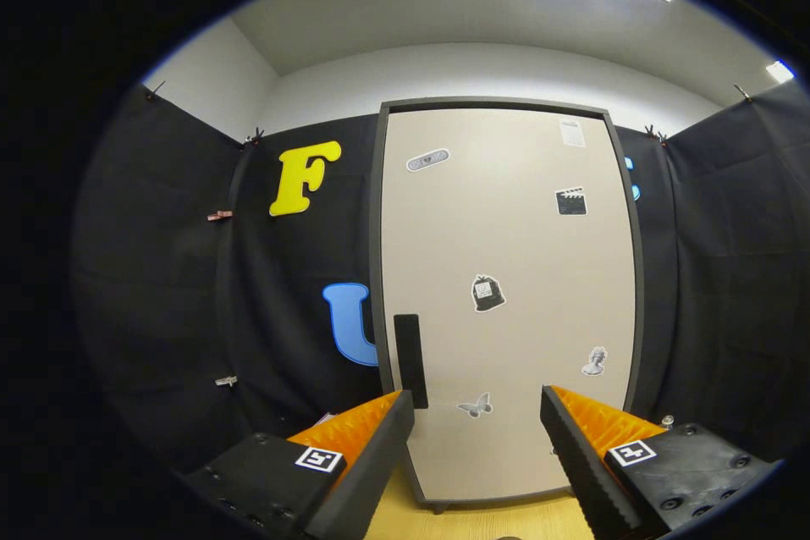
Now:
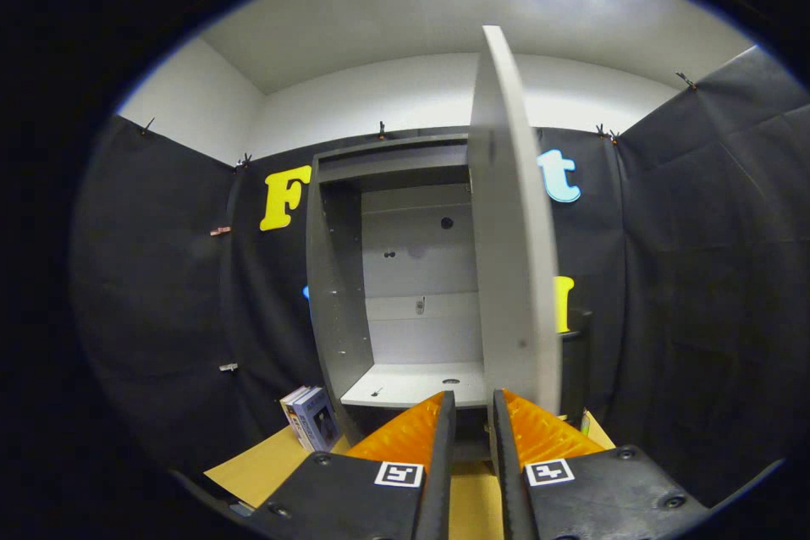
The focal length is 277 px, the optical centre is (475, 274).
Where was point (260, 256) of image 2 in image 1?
[267, 246]
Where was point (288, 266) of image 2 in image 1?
[301, 259]
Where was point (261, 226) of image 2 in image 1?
[272, 210]
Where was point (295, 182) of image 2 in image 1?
[318, 159]
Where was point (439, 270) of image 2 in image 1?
hidden
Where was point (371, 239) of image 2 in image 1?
hidden
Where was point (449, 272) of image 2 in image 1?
hidden
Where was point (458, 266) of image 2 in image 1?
hidden
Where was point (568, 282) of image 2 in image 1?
hidden
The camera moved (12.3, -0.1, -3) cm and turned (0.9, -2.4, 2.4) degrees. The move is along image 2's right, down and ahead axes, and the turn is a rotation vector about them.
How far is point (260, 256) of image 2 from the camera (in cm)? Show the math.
In image 1: (267, 246)
Lens distortion: too large to triangulate
Depth ≈ 81.0 cm
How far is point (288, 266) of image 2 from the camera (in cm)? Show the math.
In image 1: (301, 259)
Lens distortion: too large to triangulate
Depth ≈ 82.9 cm
